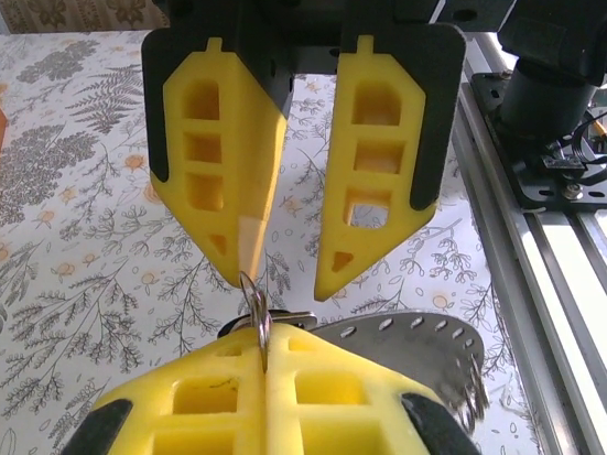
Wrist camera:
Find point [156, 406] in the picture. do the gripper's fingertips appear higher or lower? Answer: higher
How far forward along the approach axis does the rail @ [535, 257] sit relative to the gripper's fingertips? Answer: 179 millimeters
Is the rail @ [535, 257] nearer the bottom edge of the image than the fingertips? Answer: no
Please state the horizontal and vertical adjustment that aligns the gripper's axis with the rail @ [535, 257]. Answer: 192 millimeters to the right, 100 millimeters down
